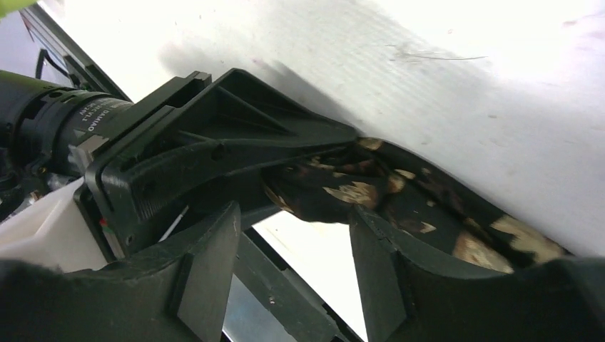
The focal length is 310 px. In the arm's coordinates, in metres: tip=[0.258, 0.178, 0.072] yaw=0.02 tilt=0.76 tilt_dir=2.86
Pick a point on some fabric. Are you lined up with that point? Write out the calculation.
Fabric: at (374, 176)
Going straight down, the gripper lands at: (363, 154)
Gap right in the image: about 0.015 m
Gap up in the image: about -0.002 m
Image right, in the arm's axes = (cos(yaw), sin(yaw)) = (cos(0.02), sin(0.02)) = (1.000, 0.020)
Image up, in the arm's axes = (-sin(yaw), cos(yaw)) = (-0.020, 1.000)
Move = gap right * image right + gap up * image up = 0.015 * (1.000, 0.020) + (-0.002) * (-0.020, 1.000) = (0.015, -0.002) m
Target = tip + move = (0.258, 0.178) + (0.015, -0.002) = (0.273, 0.176) m
Distance to move = sqrt(0.015^2 + (-0.002)^2) = 0.015 m
Lined up (within 0.02 m)? 0.015 < 0.02, so yes
